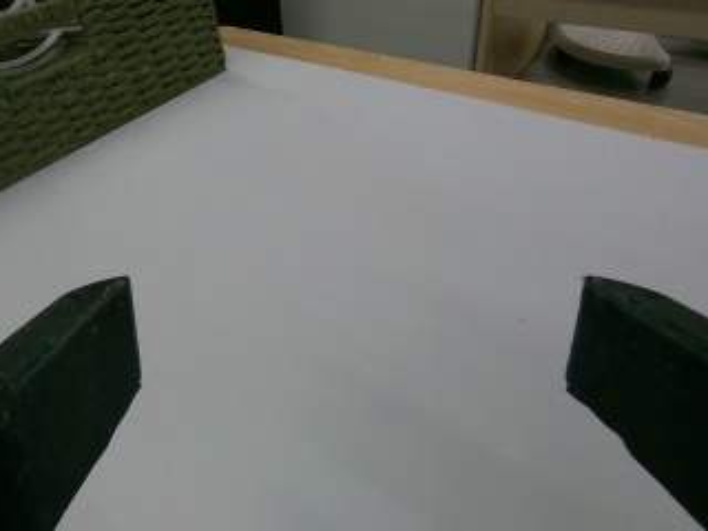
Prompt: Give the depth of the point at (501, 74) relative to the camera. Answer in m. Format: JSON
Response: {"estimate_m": 1.640}

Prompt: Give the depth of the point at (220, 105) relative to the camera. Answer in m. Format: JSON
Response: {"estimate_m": 0.477}

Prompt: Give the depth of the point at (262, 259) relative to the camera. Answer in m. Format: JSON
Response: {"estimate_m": 0.313}

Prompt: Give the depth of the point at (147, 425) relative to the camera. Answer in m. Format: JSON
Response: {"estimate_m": 0.231}

